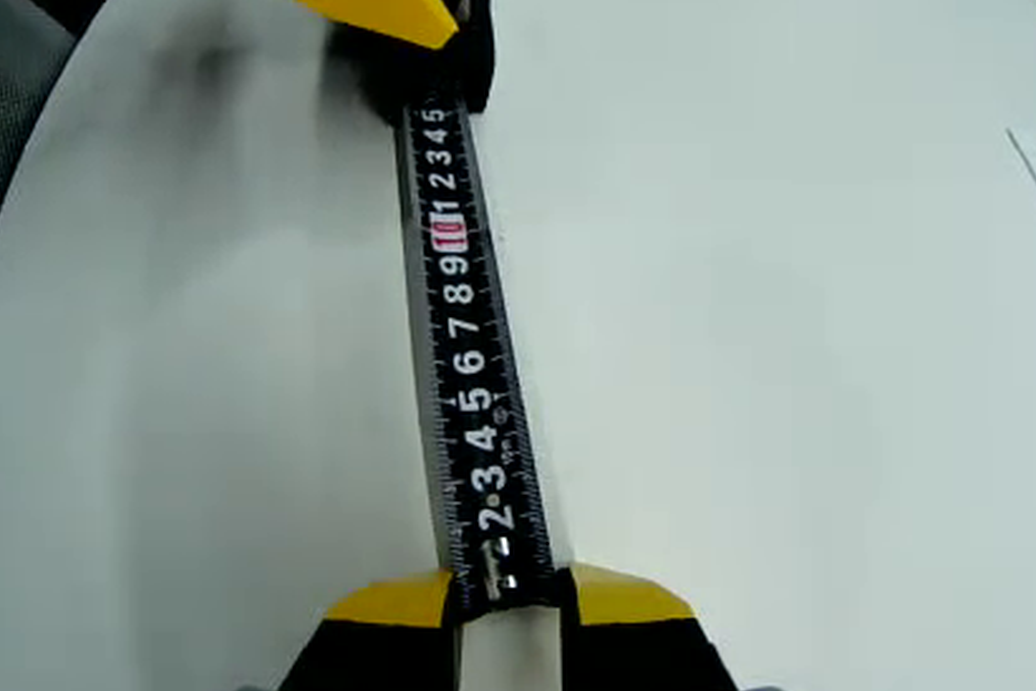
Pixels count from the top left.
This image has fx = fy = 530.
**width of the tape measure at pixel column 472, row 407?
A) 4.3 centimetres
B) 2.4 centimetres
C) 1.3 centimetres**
B)

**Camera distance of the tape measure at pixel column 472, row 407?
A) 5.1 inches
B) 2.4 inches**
A)

